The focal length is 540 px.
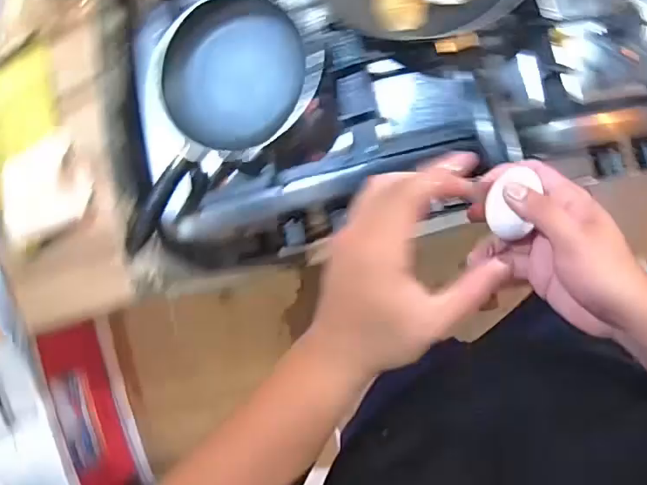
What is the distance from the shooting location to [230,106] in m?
0.59

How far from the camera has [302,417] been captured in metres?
0.38

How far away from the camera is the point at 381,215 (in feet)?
1.16

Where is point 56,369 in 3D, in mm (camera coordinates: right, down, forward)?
(-762, 338, 1343)

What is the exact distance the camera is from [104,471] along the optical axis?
1.38m

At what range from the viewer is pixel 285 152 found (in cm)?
70.3

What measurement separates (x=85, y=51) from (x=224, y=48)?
0.676 feet

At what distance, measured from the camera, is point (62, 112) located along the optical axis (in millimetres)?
628

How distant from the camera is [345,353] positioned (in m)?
0.37

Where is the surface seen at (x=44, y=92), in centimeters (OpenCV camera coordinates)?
(-38.1, -19.6, 63.0)

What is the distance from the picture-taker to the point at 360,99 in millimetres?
632

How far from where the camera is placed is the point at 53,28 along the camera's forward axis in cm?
63.4

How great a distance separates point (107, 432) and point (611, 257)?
155.1 cm

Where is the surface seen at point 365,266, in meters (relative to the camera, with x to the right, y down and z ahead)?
(0.028, 0.016, 0.358)
